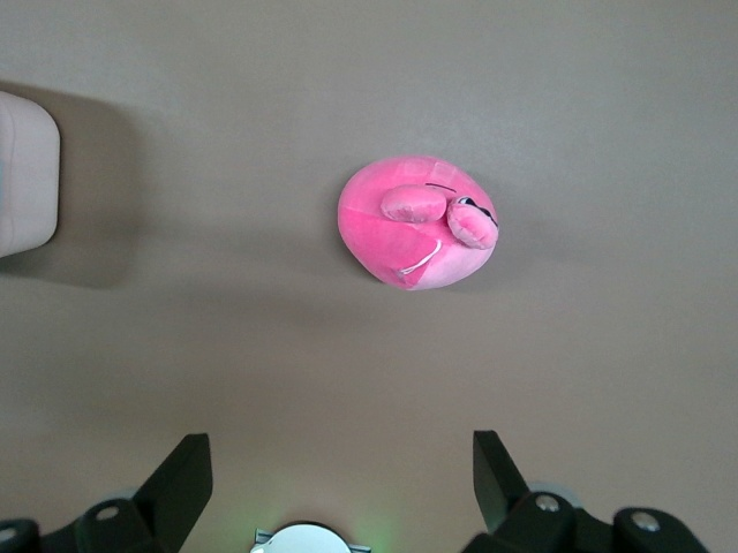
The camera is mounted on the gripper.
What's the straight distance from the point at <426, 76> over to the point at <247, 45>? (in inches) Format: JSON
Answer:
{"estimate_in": 9.0}
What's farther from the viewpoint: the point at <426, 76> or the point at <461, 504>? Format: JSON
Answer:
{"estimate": "point at <461, 504>"}
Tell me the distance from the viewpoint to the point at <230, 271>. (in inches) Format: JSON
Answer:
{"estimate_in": 24.5}
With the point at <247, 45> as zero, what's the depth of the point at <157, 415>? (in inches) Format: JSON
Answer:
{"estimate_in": 4.6}
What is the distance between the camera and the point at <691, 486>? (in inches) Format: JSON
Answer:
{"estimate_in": 26.0}
